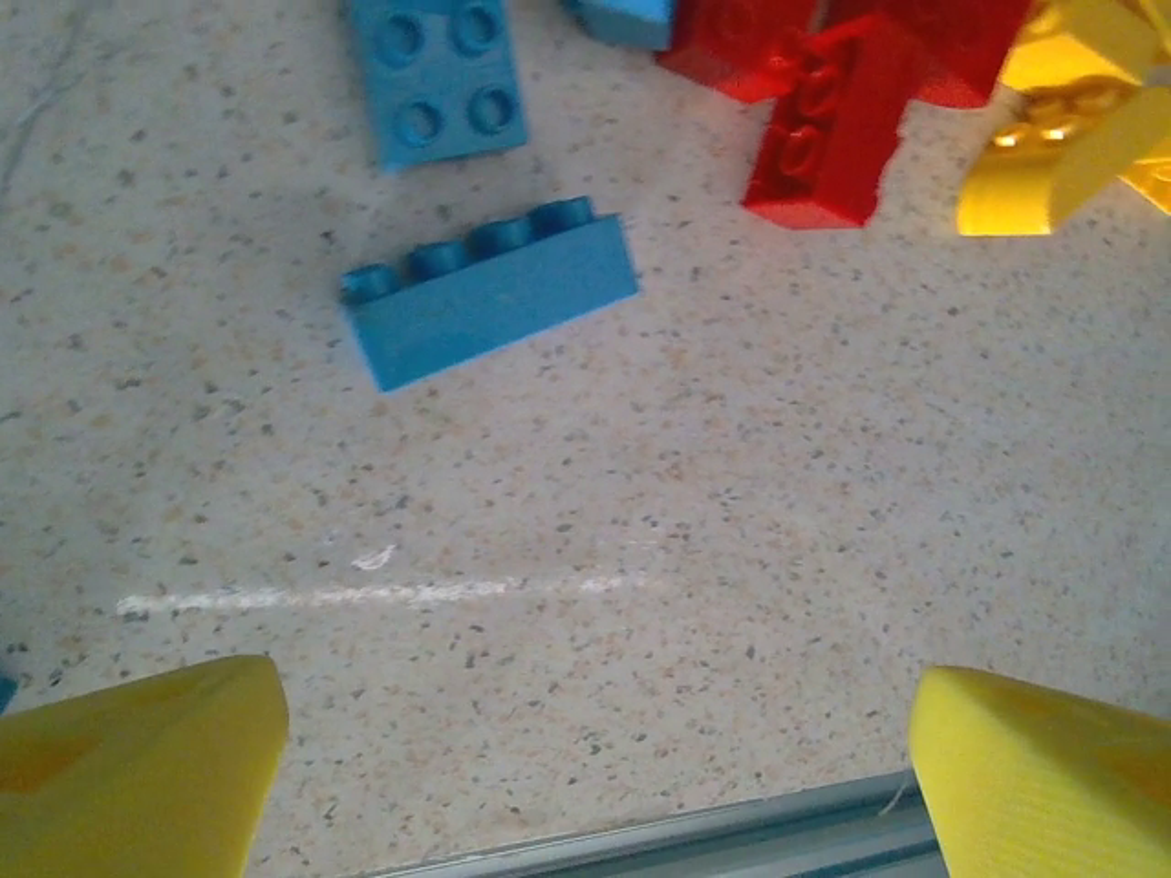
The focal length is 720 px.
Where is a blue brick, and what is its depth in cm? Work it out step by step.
Location: (436, 55)
Endpoints: (367, 86), (511, 59)
Span in pixels = √((511 − 367)² + (86 − 59)²) = 147 px
Actual span ≈ 3.1 cm
Distance = focal length × actual span ÷ span in pixels = 720 × 3.1 ÷ 147 = 15.2 cm
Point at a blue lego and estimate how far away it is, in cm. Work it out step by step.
Location: (531, 273)
Endpoints: (358, 336), (622, 234)
Span in pixels = √((622 − 358)² + (336 − 234)²) = 283 px
Actual span ≈ 6.2 cm
Distance = focal length × actual span ÷ span in pixels = 720 × 6.2 ÷ 283 = 15.8 cm
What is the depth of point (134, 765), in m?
0.065
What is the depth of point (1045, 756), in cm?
6.6
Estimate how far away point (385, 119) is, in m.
0.147
